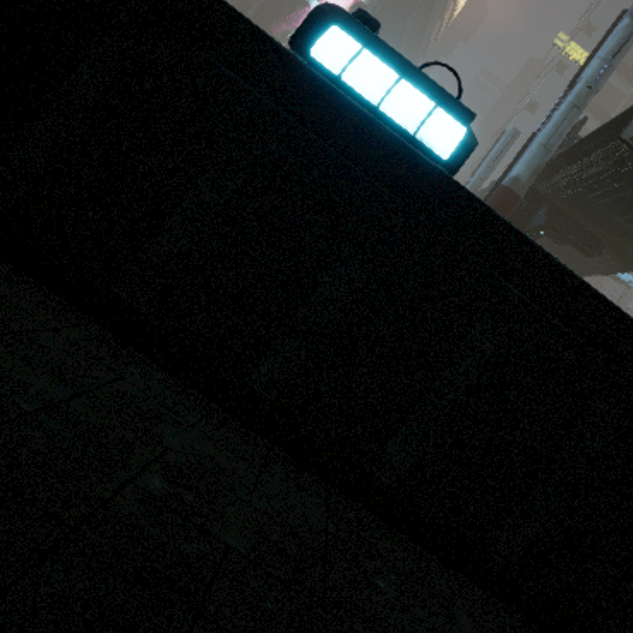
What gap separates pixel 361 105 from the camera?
11.2 feet

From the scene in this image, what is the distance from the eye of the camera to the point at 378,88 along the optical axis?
3346 mm

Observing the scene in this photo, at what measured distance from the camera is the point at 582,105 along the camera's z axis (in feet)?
55.5

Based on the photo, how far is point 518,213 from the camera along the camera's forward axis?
1795 cm

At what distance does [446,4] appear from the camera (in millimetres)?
65241

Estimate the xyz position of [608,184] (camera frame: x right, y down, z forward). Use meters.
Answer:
(8.32, -3.77, 14.50)

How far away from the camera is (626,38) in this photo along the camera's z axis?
16.5 m

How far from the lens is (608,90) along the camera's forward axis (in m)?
59.4

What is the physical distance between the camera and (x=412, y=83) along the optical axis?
3393 mm

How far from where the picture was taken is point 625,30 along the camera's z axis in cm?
1673

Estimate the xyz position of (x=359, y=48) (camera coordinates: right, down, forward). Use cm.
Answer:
(28, -167, 339)
